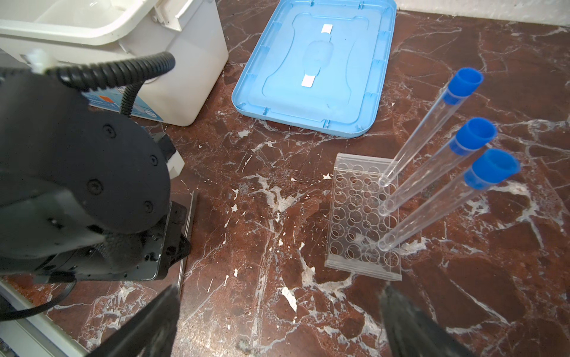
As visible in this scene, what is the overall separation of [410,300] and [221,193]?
0.27 m

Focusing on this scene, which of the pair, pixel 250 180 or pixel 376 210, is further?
pixel 250 180

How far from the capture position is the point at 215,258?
271 millimetres

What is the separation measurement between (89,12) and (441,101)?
0.62m

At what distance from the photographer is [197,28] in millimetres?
301

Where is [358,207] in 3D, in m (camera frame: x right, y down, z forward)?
(0.108, 0.034, 0.268)

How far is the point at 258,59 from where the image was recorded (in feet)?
1.31

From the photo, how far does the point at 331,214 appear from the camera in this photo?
27.0 centimetres

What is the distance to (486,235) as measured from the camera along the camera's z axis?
0.789ft

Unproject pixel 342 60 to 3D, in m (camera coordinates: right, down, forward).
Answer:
(0.121, -0.208, 0.374)

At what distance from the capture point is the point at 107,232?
0.293ft

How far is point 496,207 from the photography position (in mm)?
251

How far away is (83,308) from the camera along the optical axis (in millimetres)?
267

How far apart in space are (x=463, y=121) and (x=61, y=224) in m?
0.44

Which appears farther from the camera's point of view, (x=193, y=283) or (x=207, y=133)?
(x=207, y=133)

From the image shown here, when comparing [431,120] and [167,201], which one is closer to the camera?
[167,201]

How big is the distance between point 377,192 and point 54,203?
29.6 cm
